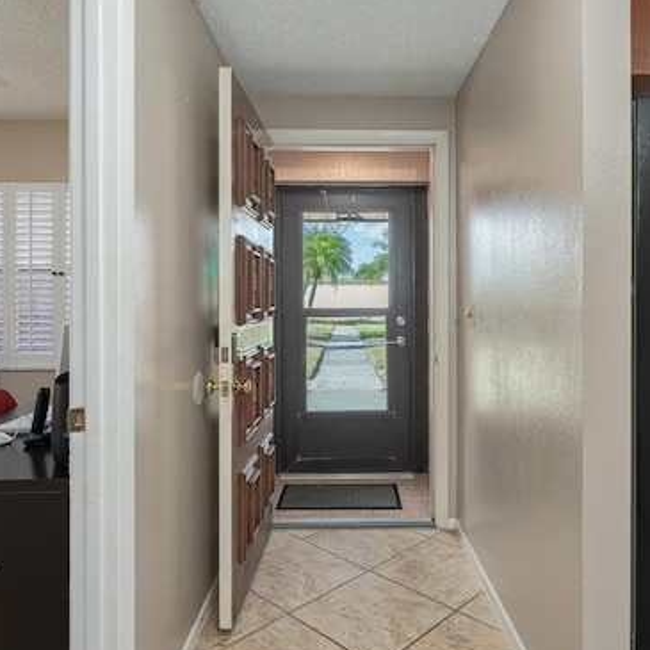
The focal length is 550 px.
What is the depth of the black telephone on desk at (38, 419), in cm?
184.6
